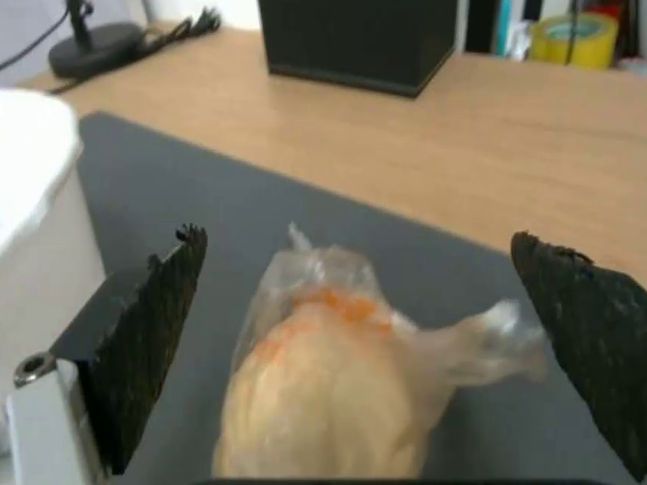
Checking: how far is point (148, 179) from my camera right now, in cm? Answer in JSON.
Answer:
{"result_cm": 33.3}
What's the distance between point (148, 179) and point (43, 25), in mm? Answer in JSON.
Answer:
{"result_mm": 774}
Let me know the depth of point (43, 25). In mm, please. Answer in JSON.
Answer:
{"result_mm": 840}
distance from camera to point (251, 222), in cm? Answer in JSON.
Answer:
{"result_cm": 27.1}
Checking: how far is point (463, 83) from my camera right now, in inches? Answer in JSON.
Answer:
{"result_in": 15.0}
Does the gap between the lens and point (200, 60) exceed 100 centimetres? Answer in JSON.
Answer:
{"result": false}
